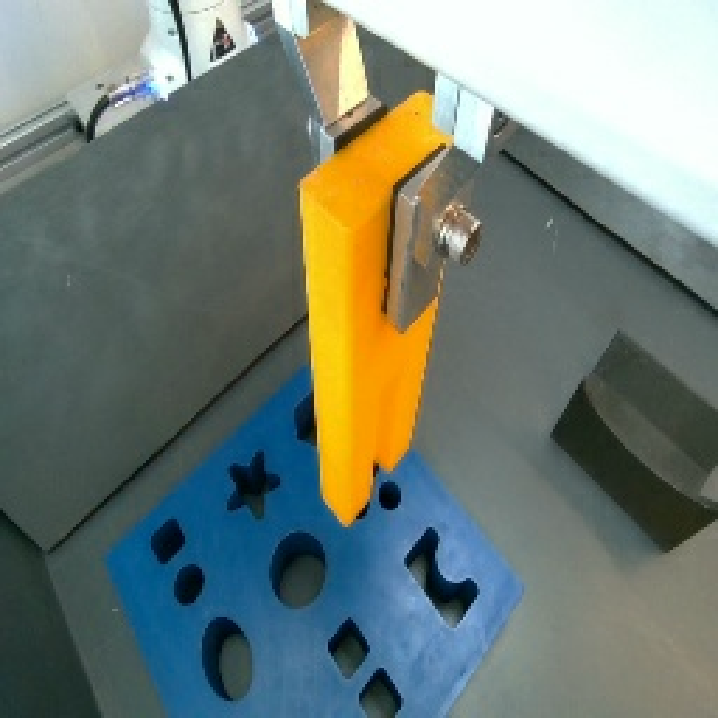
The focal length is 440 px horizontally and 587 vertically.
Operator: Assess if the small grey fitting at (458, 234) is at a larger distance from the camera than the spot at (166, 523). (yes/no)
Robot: no
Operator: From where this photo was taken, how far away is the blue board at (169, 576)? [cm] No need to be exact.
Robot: about 33 centimeters
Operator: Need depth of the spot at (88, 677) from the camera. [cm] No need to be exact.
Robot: about 35 centimeters
